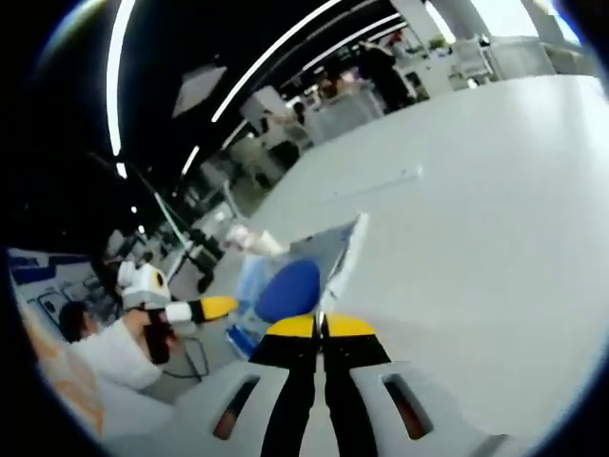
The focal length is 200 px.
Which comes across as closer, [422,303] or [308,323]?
[308,323]

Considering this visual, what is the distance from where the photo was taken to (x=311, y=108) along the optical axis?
3404 mm

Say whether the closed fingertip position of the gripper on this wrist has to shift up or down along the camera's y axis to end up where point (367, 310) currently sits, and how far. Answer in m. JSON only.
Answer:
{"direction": "down", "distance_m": 0.063}

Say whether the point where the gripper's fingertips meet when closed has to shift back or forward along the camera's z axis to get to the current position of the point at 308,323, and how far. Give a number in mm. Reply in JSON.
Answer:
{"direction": "back", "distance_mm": 34}

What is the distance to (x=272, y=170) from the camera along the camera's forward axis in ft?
14.051

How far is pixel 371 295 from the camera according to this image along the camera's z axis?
0.868ft

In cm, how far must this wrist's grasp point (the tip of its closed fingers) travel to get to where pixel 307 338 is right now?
5.1

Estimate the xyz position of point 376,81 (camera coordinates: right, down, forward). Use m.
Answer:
(0.826, -1.897, 2.111)

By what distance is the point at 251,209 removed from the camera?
4.039 metres

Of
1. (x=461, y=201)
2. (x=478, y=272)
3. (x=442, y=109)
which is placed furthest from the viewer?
(x=442, y=109)

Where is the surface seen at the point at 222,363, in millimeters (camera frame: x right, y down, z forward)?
(-197, 298, 322)

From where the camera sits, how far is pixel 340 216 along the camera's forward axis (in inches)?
18.08

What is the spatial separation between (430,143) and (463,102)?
32.2 cm

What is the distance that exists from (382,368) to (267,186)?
4.581 meters

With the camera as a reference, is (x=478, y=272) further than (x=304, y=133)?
No

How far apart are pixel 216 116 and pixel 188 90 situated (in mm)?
1670

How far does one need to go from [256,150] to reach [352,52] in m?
2.896

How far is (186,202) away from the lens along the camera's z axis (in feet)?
13.603

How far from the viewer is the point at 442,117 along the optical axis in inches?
19.50

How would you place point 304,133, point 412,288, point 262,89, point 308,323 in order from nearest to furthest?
point 308,323
point 412,288
point 304,133
point 262,89

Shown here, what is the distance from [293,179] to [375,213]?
609 mm

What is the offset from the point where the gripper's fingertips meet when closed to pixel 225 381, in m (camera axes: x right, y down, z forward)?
(-0.040, -0.005, -0.082)

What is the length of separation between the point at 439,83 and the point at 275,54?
319.0 centimetres

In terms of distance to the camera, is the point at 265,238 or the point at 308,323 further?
the point at 265,238

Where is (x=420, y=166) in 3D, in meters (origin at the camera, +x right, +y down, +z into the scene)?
(0.240, -0.131, 0.402)

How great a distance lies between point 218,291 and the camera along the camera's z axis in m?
0.576

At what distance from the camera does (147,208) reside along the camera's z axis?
3022mm
